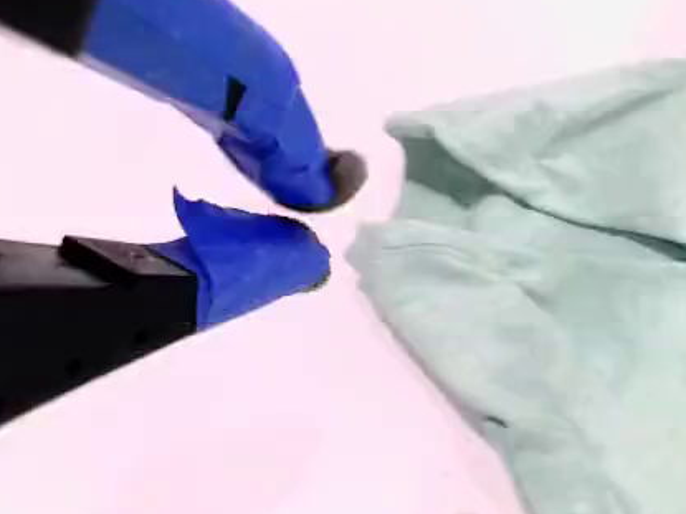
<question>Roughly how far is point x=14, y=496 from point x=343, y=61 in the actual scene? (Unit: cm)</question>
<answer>Looks like 25.9 centimetres.</answer>
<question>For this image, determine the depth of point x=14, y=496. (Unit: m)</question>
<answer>0.331 metres.</answer>
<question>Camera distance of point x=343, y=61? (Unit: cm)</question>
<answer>The depth is 33.2 centimetres.</answer>
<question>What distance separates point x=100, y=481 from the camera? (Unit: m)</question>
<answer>Point x=100, y=481 sits about 0.302 metres away.</answer>
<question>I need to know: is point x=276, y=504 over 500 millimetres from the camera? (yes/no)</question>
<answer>no</answer>
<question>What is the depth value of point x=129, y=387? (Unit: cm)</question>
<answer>I'd estimate 31.7 centimetres.</answer>
